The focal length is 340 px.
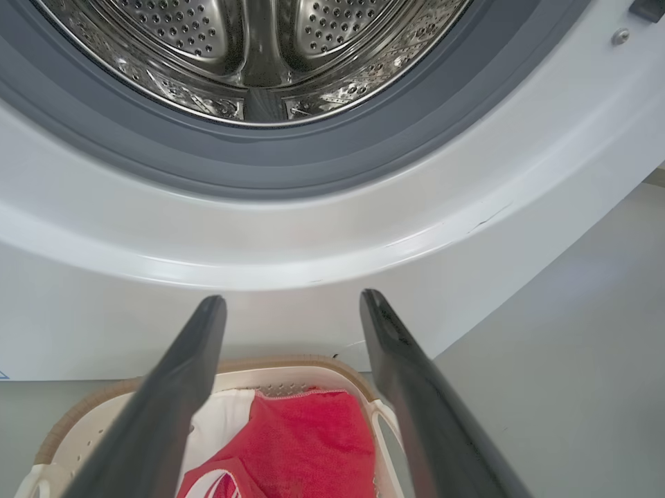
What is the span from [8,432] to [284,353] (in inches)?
11.54

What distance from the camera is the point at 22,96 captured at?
13.3 centimetres

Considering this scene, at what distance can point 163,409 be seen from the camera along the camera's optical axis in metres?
0.068

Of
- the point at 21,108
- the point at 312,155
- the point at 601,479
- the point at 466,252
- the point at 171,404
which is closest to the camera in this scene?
the point at 171,404

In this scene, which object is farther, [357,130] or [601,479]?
[601,479]

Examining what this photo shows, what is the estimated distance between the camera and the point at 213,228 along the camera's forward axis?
0.230 meters

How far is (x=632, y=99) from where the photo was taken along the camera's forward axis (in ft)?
0.676

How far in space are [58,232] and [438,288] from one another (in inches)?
12.00

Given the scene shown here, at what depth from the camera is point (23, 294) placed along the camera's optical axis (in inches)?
8.42

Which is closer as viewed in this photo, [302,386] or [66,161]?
[66,161]

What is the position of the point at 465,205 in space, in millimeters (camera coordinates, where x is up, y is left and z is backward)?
(32, -98, -257)

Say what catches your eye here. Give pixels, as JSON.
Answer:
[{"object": "perforated steel drum", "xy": [248, 41]}, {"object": "grey rubber ring", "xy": [275, 167]}]

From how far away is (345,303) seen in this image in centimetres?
31.6

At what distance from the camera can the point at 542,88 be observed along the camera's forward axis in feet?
0.654

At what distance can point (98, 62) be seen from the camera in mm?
175

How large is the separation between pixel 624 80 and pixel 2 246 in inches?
14.81

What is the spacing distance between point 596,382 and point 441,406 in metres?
0.687

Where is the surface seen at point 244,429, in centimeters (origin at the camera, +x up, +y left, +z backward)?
(-15.3, 7.3, -28.1)
